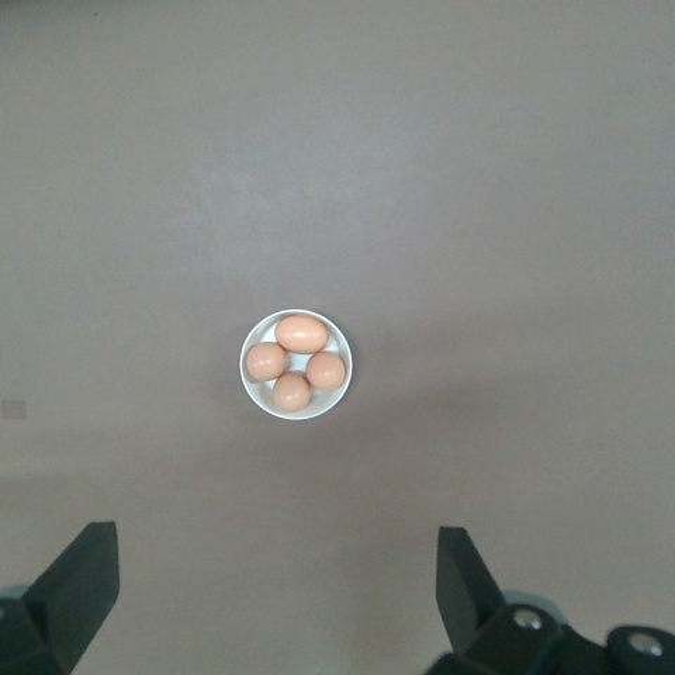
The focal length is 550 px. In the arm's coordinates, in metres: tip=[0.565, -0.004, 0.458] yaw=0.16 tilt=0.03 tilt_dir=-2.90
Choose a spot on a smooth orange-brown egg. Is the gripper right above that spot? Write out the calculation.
Smooth orange-brown egg: pixel (325, 369)
Going straight down, the gripper lands at: (316, 349)
Error right in the picture: about 0.010 m
Error up in the picture: about -0.020 m
Picture right, in the arm's axes = (cos(yaw), sin(yaw)) = (cos(0.16), sin(0.16)) = (0.987, 0.159)
Picture up, in the arm's axes = (-sin(yaw), cos(yaw)) = (-0.159, 0.987)
Move = error right * picture right + error up * picture up = 0.010 * (0.987, 0.159) + (-0.020) * (-0.159, 0.987) = (0.013, -0.018) m
Goal = tip + move = (0.565, -0.004) + (0.013, -0.018) = (0.578, -0.022) m
Distance to move = sqrt(0.013^2 + (-0.018)^2) = 0.022 m
Lined up (within 0.02 m)? 0.022 >= 0.02, so no
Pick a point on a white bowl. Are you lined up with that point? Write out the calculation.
White bowl: pixel (322, 401)
Going straight down, the gripper lands at: (316, 349)
Error right in the picture: about 0.006 m
Error up in the picture: about -0.056 m
Picture right, in the arm's axes = (cos(yaw), sin(yaw)) = (cos(0.16), sin(0.16)) = (0.987, 0.159)
Picture up, in the arm's axes = (-sin(yaw), cos(yaw)) = (-0.159, 0.987)
Move = error right * picture right + error up * picture up = 0.006 * (0.987, 0.159) + (-0.056) * (-0.159, 0.987) = (0.015, -0.054) m
Goal = tip + move = (0.565, -0.004) + (0.015, -0.054) = (0.580, -0.058) m
Distance to move = sqrt(0.015^2 + (-0.054)^2) = 0.056 m
Lined up (within 0.02 m)? 0.056 >= 0.02, so no
